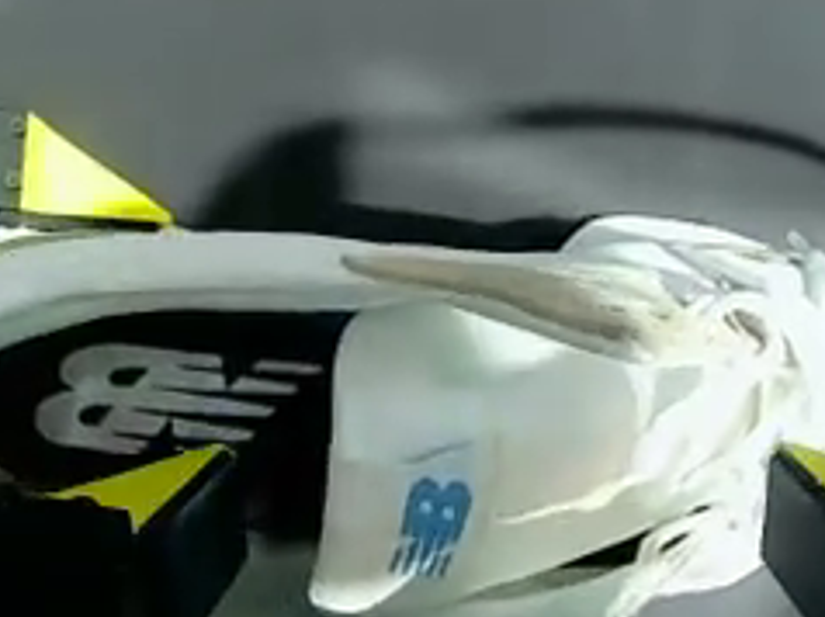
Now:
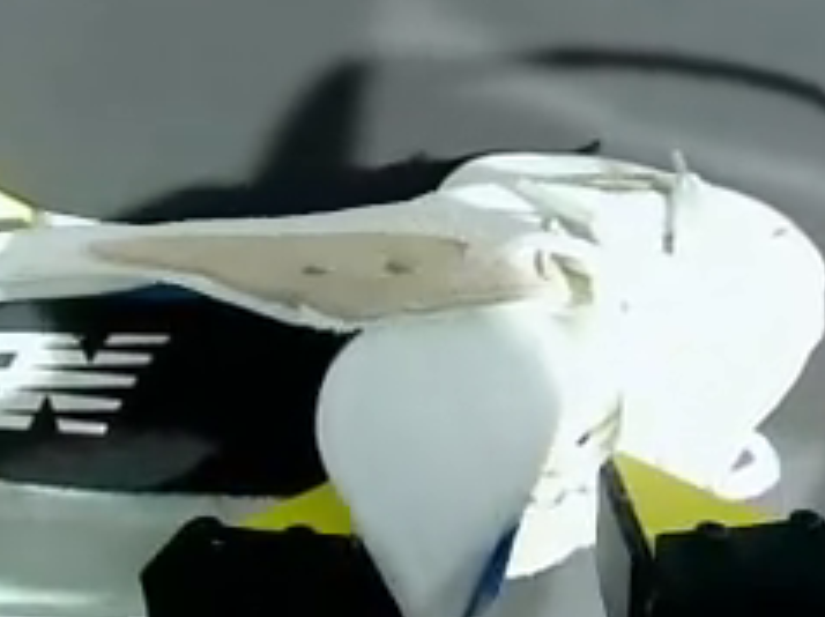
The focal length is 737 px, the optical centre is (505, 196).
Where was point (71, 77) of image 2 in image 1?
[201, 85]
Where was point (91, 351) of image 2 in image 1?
[232, 376]
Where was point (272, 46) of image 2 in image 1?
[413, 84]
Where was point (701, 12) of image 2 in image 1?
[794, 98]
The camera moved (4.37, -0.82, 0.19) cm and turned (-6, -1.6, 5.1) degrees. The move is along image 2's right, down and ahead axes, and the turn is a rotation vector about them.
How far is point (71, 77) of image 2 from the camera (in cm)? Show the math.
In image 1: (201, 85)
Lens distortion: too large to triangulate
Depth ≈ 18.1 cm
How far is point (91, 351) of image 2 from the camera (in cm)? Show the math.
In image 1: (232, 376)
Lens distortion: too large to triangulate
Depth ≈ 14.5 cm
